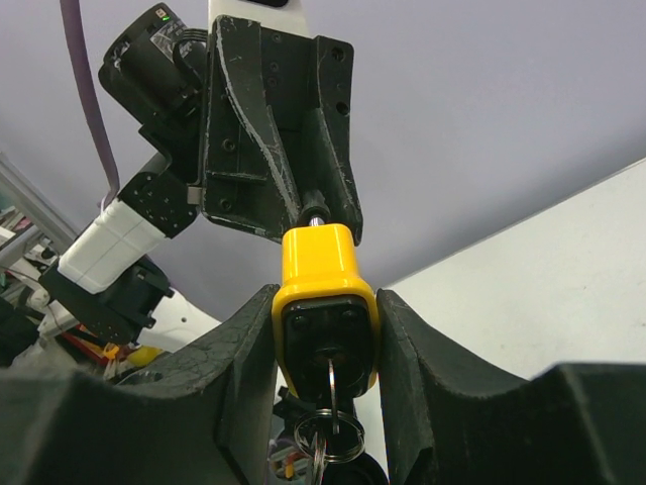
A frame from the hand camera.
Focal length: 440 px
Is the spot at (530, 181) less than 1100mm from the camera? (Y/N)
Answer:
Y
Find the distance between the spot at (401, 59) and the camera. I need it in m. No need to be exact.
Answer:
0.66m
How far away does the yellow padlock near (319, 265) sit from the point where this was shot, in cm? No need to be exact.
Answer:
12cm
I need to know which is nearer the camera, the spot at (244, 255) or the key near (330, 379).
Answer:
The key near (330, 379)
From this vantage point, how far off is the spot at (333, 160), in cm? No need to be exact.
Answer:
20cm
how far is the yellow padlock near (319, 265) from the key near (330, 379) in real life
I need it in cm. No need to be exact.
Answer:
3cm
